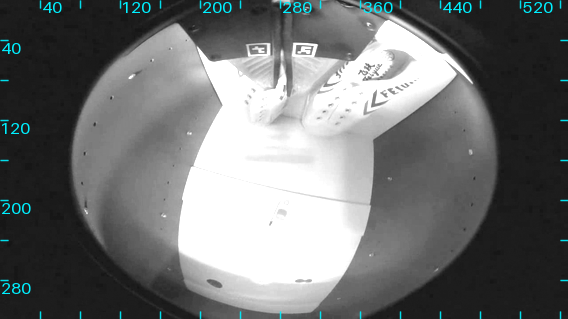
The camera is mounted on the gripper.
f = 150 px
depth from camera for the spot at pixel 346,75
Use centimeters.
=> 11.5 cm.
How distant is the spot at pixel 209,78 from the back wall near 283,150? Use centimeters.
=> 19.7 cm.
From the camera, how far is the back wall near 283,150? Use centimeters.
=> 24.7 cm.
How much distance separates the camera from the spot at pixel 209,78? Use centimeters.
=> 19.5 cm.
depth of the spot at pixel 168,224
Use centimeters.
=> 16.1 cm.
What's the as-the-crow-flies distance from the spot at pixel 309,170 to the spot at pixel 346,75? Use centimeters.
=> 17.4 cm.
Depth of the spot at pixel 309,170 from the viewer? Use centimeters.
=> 23.7 cm.
